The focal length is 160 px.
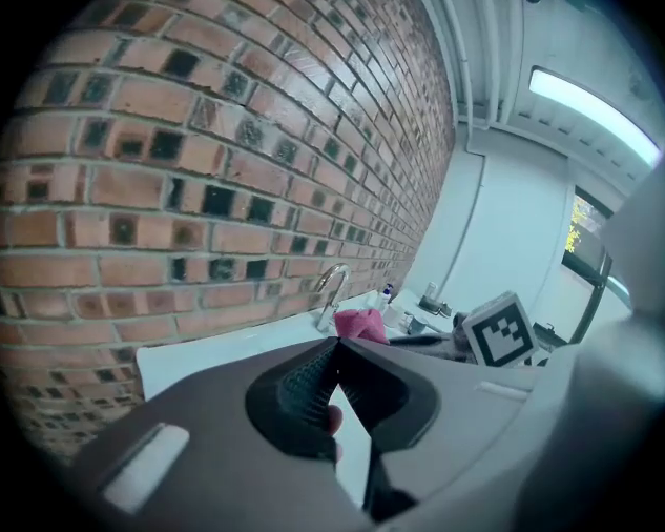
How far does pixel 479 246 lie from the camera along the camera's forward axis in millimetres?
1156

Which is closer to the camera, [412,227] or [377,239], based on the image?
[377,239]

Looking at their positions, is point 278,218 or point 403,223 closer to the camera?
point 278,218

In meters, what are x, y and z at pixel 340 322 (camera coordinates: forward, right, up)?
(0.233, 0.013, -0.086)

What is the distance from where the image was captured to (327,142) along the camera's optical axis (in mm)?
294

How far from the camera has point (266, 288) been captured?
0.359m

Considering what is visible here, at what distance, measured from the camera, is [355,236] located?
54.0cm

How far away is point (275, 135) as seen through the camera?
0.218 metres

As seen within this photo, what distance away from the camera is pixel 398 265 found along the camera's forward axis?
1.160m

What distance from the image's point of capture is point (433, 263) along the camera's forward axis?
56.38 inches

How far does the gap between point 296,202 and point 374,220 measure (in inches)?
14.37

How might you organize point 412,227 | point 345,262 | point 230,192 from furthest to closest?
point 412,227 → point 345,262 → point 230,192

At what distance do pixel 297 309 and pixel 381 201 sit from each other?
0.497m

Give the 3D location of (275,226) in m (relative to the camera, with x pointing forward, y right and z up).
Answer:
(0.308, -0.116, 0.080)

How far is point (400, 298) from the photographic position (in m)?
1.239

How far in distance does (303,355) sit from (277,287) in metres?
0.327

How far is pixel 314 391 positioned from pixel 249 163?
30.4cm

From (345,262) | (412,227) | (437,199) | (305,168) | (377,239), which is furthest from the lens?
(437,199)

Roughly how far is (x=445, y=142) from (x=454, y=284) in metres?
1.274

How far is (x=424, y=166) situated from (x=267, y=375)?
109.7cm

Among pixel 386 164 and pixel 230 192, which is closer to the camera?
pixel 230 192

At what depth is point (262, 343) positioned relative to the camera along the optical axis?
36.9 cm

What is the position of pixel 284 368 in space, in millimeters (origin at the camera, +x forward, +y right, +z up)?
(68, -24, -50)
